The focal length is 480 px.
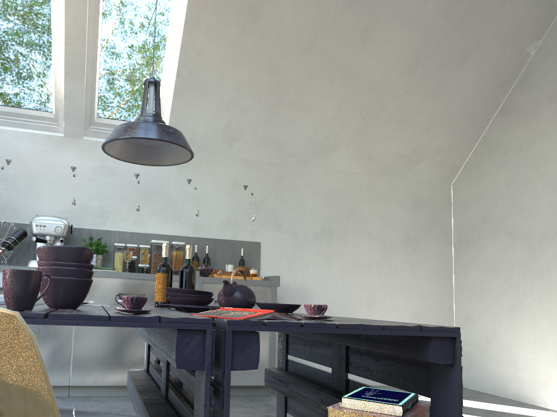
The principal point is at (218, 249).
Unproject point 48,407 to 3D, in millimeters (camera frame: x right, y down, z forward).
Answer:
(-297, 273, 819)

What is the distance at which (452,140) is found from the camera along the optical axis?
528 centimetres

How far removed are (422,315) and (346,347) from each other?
12.2ft

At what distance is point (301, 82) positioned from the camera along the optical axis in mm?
4576

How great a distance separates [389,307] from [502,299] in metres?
1.11

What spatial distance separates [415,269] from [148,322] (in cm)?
485

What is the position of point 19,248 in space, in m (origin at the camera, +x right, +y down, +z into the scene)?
(-1.85, 0.00, 4.38)

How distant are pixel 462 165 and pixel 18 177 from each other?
4.85m

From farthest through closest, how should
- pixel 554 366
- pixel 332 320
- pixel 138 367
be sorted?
1. pixel 554 366
2. pixel 138 367
3. pixel 332 320

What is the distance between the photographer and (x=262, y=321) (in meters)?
1.38

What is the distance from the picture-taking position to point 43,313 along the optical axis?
1.20 meters

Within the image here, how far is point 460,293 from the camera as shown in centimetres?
547

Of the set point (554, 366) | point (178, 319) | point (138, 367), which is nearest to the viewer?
point (178, 319)

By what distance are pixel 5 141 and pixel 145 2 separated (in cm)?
181

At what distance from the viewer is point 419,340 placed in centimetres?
154

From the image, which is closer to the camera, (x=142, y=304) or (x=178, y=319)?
(x=178, y=319)

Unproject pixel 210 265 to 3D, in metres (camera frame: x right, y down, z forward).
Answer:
(-0.09, 0.17, 4.83)

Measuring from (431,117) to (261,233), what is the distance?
2.19m

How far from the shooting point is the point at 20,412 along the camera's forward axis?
0.82m

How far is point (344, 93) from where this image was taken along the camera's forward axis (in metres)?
4.72

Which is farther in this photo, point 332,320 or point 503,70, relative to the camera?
point 503,70

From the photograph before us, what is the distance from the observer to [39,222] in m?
4.09
